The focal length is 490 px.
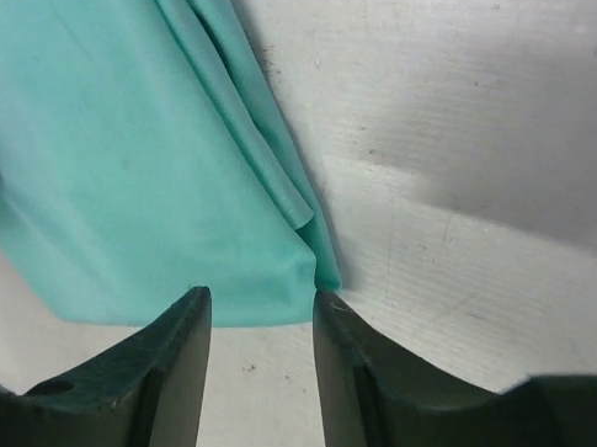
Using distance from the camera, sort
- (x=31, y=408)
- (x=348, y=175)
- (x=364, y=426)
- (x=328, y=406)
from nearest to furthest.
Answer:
(x=31, y=408) < (x=364, y=426) < (x=328, y=406) < (x=348, y=175)

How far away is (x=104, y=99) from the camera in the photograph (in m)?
0.204

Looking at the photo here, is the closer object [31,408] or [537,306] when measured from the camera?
[31,408]

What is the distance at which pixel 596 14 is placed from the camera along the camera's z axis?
12.5 cm

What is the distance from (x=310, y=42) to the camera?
0.544 feet

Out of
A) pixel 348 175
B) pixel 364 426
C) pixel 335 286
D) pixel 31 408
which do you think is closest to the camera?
pixel 31 408

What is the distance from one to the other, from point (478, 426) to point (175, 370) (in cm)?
6.0

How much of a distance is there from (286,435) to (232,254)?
14.2cm

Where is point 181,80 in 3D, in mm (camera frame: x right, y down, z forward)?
(-42, -51, 173)

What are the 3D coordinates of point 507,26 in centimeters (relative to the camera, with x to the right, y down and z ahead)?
(5.7, -5.3, 13.5)

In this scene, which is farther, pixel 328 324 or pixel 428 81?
pixel 428 81

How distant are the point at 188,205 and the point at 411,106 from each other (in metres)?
0.100

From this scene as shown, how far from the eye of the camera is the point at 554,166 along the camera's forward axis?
14.6 centimetres

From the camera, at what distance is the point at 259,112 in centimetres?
17.8

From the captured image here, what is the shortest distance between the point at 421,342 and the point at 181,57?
0.146 m

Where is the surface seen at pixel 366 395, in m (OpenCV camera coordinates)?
(0.010, 0.025, 0.071)

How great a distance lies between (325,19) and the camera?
0.160 meters

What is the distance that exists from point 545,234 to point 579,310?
0.029m

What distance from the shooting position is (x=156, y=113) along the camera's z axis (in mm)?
189

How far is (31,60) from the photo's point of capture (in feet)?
0.710

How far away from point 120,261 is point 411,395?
0.216 m

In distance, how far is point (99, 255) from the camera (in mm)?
257

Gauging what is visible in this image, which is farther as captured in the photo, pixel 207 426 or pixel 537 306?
pixel 207 426
